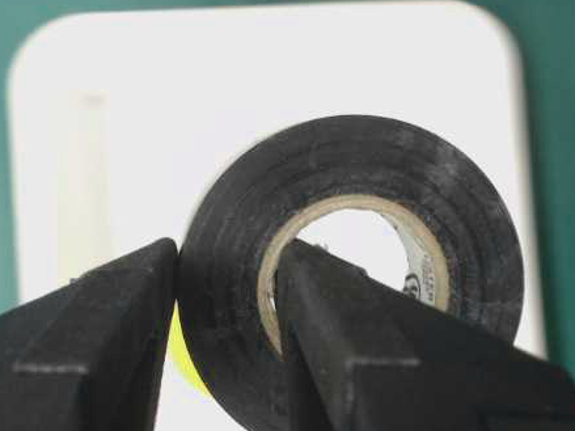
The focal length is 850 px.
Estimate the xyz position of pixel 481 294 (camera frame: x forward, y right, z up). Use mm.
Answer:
(158, 35, -14)

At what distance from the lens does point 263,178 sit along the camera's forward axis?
0.152m

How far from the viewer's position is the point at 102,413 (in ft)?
0.332

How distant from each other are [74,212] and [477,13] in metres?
0.195

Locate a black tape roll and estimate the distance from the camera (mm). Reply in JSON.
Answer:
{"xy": [482, 248], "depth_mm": 158}

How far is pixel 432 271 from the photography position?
0.157 m

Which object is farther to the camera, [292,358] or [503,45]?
[503,45]

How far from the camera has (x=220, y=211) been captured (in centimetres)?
15.2

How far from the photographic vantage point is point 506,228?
0.519 ft

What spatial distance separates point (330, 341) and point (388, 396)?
0.070ft

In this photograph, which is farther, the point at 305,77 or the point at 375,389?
the point at 305,77

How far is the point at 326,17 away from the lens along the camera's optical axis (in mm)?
366

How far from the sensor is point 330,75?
411 mm

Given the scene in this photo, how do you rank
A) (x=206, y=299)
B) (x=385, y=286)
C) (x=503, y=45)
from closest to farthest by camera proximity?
(x=385, y=286) → (x=206, y=299) → (x=503, y=45)

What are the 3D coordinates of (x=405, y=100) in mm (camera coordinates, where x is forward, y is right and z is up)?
(419, 57, 56)

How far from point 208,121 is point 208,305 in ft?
0.829

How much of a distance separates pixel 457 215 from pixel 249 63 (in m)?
0.259

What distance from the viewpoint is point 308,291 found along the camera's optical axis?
0.120 meters
